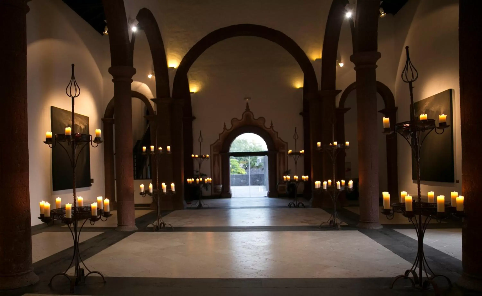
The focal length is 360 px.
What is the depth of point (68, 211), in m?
4.410
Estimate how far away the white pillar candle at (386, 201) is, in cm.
420.3
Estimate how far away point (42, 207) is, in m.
4.430
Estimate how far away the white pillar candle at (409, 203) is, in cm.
401.2
